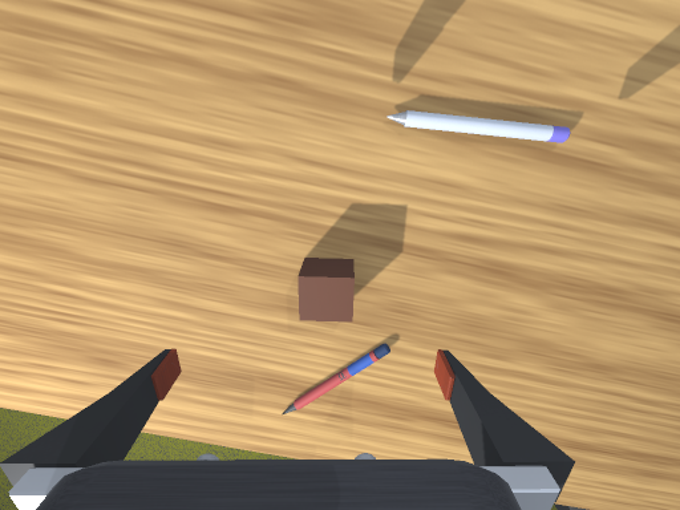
The real-world distance between the pen at (339, 377) and the spot at pixel (294, 53) is approximately 0.20 m.
Straight-line distance, the spot at pixel (79, 254) to the block at (326, 290): 0.16 m.
Comparing the pen at (339, 377) and the block at (326, 290), the more distant object is the pen.
The picture puts the spot at pixel (294, 53) at a depth of 0.15 m.
The straight-line distance between the spot at pixel (48, 179) and the spot at pixel (3, 349) is 0.15 m.
Straight-line distance, the spot at pixel (332, 452) to the spot at pixel (326, 295): 0.17 m.
